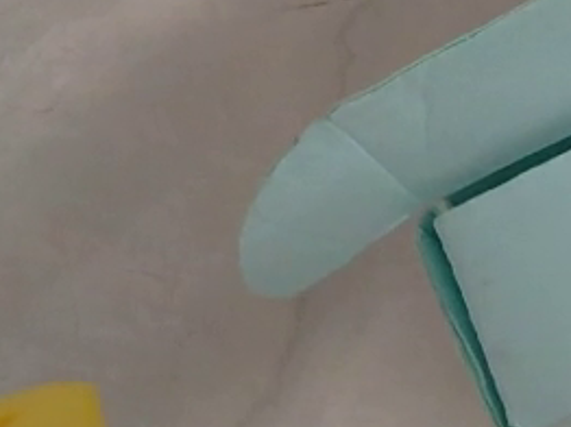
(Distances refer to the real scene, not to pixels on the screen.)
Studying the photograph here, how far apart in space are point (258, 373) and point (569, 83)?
0.142 meters

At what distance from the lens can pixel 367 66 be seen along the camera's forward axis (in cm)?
27.0

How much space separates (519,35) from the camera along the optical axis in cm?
12.5

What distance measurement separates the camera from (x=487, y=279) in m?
0.142

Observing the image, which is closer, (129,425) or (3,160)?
(129,425)

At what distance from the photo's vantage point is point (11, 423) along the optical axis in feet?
0.282

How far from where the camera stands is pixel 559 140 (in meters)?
0.138

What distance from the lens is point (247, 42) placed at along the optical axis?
0.914 ft

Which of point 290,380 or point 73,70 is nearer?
point 290,380

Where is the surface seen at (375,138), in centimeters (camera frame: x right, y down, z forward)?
(1.4, -1.2, 13.4)

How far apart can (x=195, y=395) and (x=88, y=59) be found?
11.4cm

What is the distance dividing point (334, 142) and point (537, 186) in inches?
1.38

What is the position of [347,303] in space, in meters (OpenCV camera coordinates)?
(0.018, 0.025, 0.248)

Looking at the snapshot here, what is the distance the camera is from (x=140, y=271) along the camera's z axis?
0.260m

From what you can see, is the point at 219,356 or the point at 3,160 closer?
the point at 219,356

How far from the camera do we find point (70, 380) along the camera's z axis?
253 millimetres

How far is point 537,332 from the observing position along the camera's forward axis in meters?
0.138

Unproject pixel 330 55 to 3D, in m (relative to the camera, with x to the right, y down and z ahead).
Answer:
(0.015, -0.051, 0.273)

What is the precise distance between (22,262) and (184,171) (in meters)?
0.053

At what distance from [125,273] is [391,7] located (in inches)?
4.64

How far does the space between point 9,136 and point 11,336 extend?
6.3 cm
